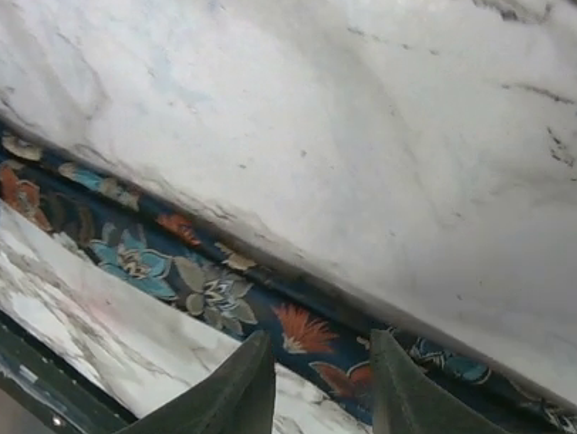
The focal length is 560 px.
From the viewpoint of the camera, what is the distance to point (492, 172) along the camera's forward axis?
123mm

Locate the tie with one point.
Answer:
[205, 288]

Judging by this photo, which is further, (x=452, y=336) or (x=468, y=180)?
(x=452, y=336)

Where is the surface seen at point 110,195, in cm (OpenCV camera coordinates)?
(-6.3, -0.7, 20.6)

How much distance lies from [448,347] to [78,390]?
1.001ft

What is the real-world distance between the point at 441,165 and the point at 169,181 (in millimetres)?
99

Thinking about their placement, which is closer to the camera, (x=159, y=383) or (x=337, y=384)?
(x=337, y=384)

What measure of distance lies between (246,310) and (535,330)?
0.088 metres

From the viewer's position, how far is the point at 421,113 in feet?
0.413

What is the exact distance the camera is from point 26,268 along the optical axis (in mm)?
309

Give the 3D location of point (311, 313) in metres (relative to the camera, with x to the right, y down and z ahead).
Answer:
(0.007, 0.030, 0.170)

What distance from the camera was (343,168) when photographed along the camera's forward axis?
14.7 cm

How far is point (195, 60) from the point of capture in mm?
157

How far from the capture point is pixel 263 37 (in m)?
0.141

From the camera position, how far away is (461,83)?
0.383ft

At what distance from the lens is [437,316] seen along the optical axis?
0.155 m

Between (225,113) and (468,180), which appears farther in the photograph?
(225,113)

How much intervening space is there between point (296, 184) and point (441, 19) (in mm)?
63
